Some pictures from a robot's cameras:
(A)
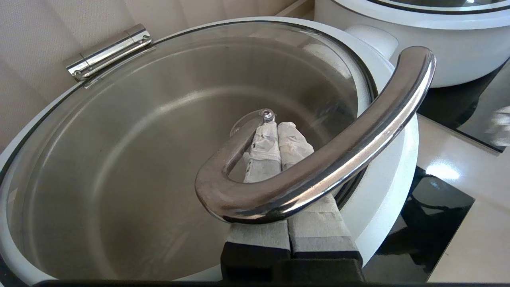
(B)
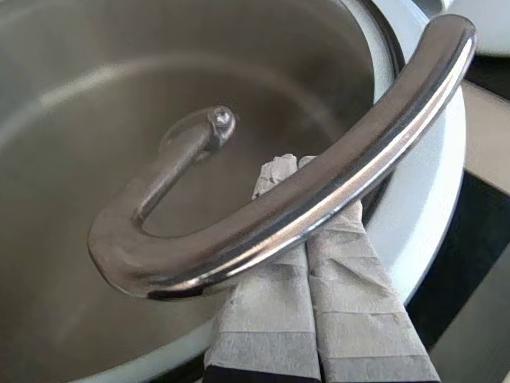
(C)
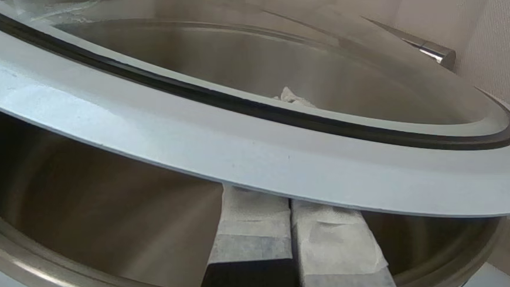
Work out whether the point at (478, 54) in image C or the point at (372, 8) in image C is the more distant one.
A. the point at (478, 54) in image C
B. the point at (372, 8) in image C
B.

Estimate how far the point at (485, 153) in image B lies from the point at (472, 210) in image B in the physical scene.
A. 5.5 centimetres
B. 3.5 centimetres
A.

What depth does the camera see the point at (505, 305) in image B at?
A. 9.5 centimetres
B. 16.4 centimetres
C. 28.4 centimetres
C.

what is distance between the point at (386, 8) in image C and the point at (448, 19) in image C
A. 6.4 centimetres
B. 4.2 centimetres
A.

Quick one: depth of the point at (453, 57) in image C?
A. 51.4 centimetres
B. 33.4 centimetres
B.

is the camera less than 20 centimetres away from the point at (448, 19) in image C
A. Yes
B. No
B.

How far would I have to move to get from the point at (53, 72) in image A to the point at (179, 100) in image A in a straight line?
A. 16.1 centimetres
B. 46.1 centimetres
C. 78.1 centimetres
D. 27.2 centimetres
A.

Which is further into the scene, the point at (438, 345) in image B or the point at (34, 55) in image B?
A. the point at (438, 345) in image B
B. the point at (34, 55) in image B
B.

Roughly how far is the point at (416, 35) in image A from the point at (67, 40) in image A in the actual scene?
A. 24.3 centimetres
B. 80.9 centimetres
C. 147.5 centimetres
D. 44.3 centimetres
D.

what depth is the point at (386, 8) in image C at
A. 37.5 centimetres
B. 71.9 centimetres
A.

